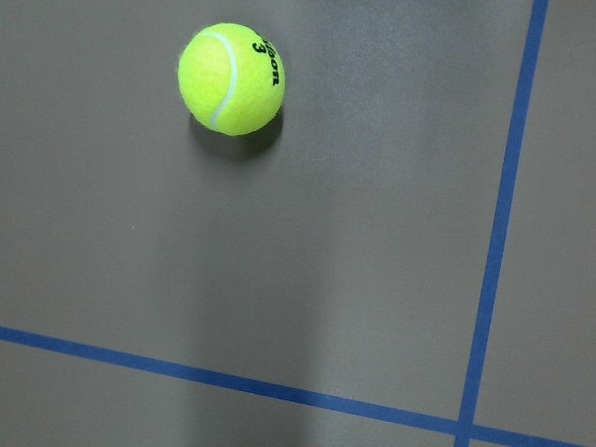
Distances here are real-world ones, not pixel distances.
dist point x=475, y=428 to point x=1, y=52? No need to be exact.
Answer: 45 cm
is the camera less than 43 cm away from point x=15, y=368
Answer yes or no.
Answer: Yes
If you measured straight from point x=15, y=368 to point x=440, y=143 with a ruler, what would you get? No need to be exact.
Answer: 36 cm
